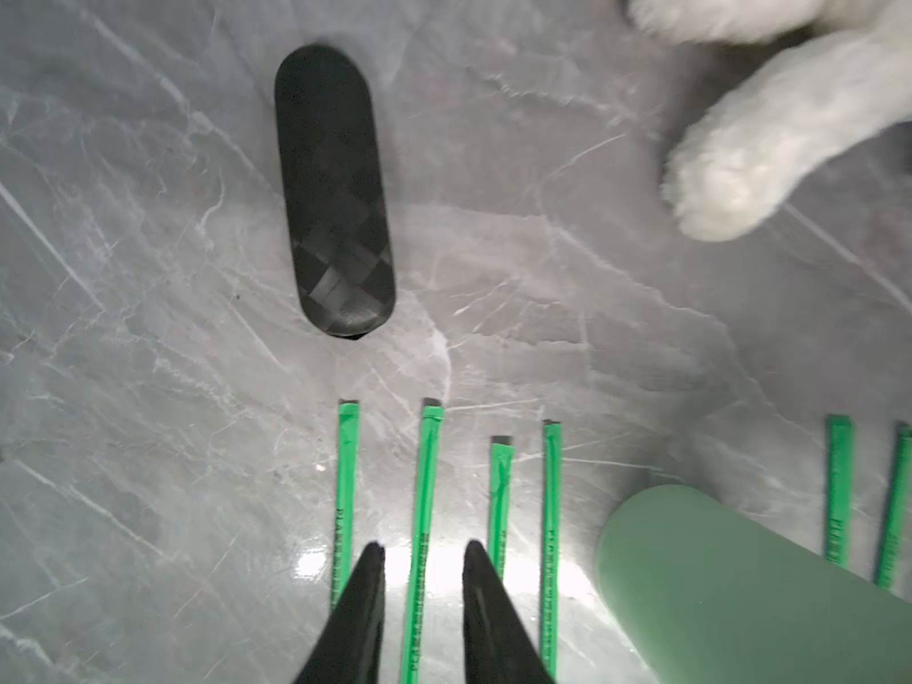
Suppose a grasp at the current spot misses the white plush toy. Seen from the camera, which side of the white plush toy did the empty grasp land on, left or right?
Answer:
Left.
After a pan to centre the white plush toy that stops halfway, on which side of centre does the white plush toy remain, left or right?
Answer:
Right.
